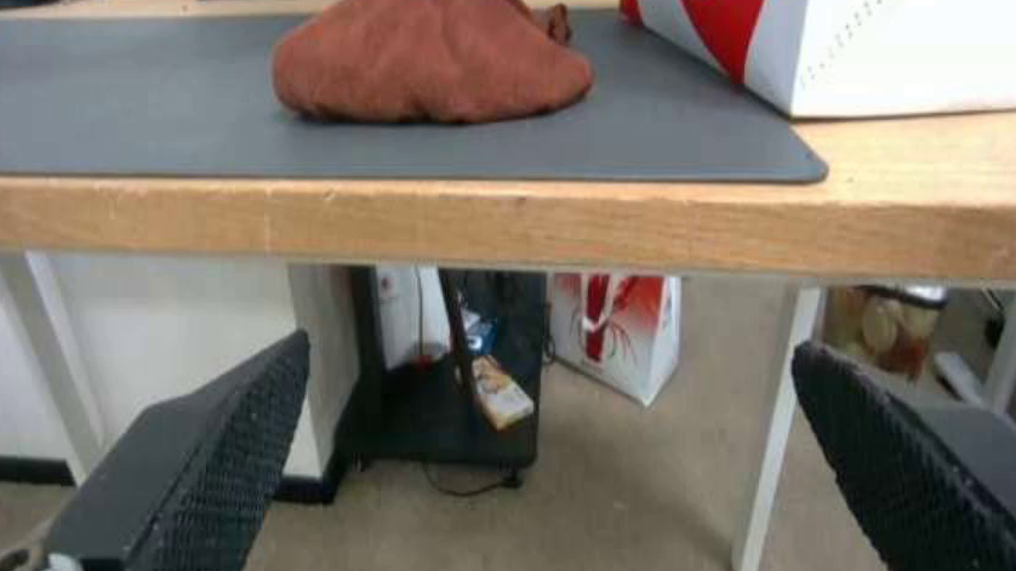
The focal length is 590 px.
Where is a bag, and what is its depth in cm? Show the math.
Position in the image: (612, 318)
Edges: (552, 339), (678, 339)
Span in the image = 678 − 552 = 126 px
True span ≈ 30.3 cm
Depth = focal length × true span ÷ span in the image = 590 × 30.3 ÷ 126 = 141.9 cm
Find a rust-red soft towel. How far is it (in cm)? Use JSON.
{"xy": [414, 45], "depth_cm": 28.1}
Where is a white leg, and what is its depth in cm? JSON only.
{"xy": [749, 540], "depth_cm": 99.8}
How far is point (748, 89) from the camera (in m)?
0.315
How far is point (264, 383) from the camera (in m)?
0.104
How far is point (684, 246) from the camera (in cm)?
21.7
